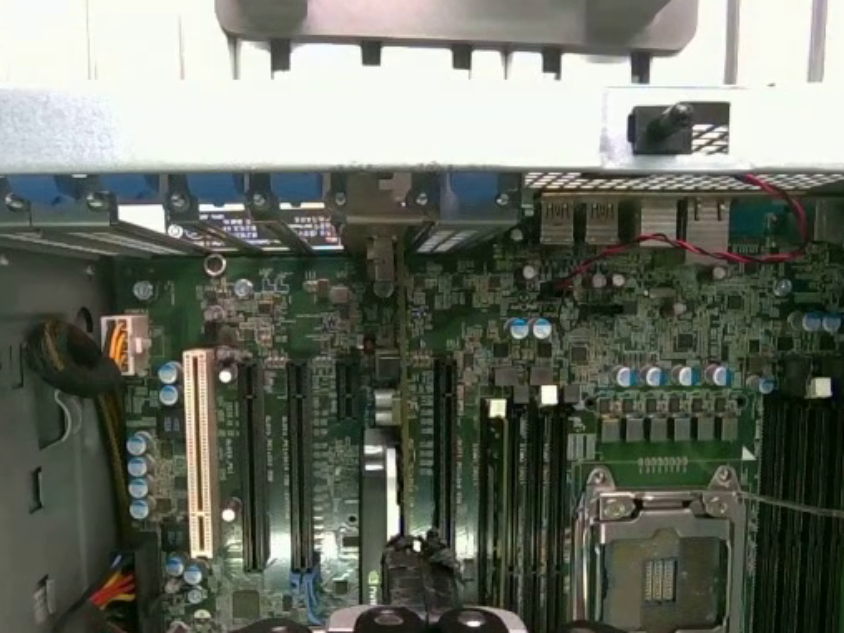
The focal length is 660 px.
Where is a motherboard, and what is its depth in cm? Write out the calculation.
Position in the image: (544, 417)
Edge pixels: (128, 431), (764, 444)
Size in pixels = sqrt((764 - 128)^2 + (444 - 431)^2) = 636 px
True size ≈ 27.4 cm
Distance = focal length * true size / size in pixels = 660 * 27.4 / 636 = 28.4 cm
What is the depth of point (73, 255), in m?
0.237
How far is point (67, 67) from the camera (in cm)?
27.8
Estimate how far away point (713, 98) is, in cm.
12.4
